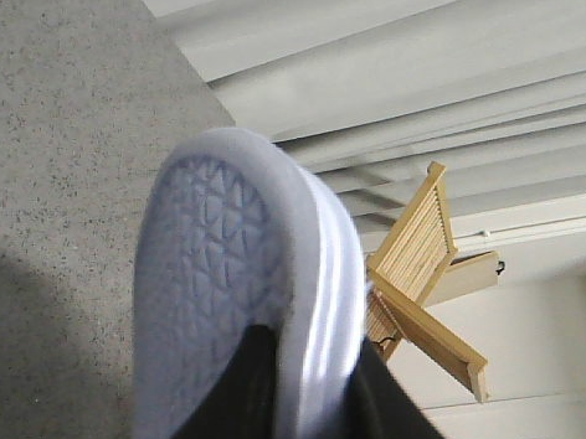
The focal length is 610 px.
> Find the depth of pixel (498,216). [mm] Use a full sentence.
In camera coordinates, pixel (498,216) has a depth of 1285 millimeters.
> how far away is pixel (87,305) from the camera in this shot
[mm] Use a full sentence.
The distance between the lens and pixel (87,305) is 449 millimeters.
> distance from camera to pixel (430,429) in mm? Use a full sentence.
The depth of pixel (430,429) is 81 millimeters.
> Estimate, in the real 3D scene, the distance from pixel (430,429) to pixel (175,314). [mm] Use a full sentence.
Measured point to point, pixel (430,429) and pixel (175,314) are 88 millimeters apart.
> Does pixel (492,425) fall at a range of less than 1000 millimeters from the camera?
No.
> How far from the camera would you say pixel (175,314) is in mm? Use a full sentence.
The distance between the lens and pixel (175,314) is 156 millimeters.
